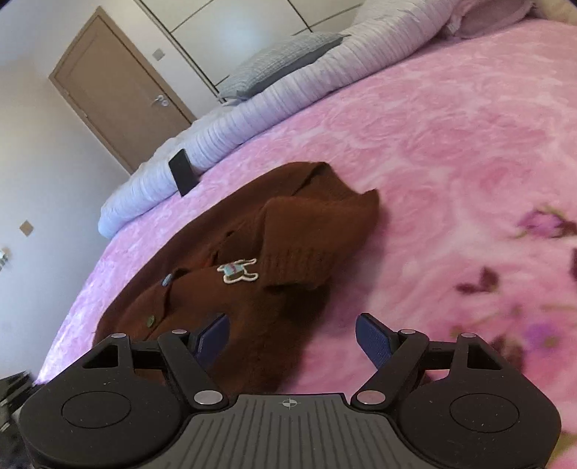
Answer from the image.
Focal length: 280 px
Operator: Give a pixel on the black phone, and its distance along the optical axis in cm. If something is missing from the image, reply "null".
Robot: (183, 171), 78.2 cm
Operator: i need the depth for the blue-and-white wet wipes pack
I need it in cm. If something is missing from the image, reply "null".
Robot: null
